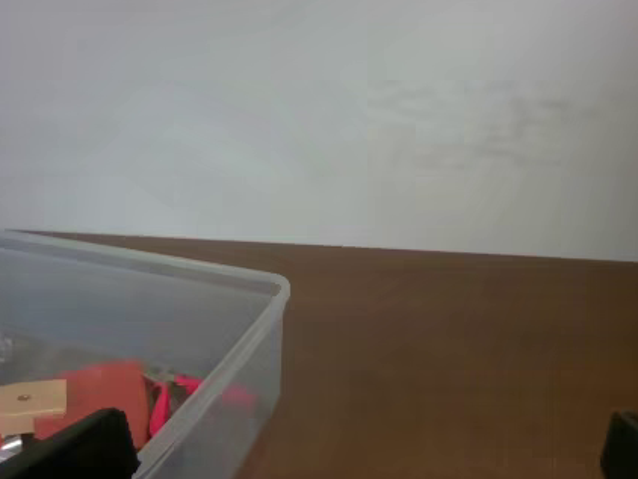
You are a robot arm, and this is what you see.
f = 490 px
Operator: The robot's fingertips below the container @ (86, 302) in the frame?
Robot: yes
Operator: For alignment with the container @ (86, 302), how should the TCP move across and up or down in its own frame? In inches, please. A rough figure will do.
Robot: 9 to the left / 5 down
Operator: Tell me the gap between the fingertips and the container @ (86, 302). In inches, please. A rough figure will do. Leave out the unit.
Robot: 15
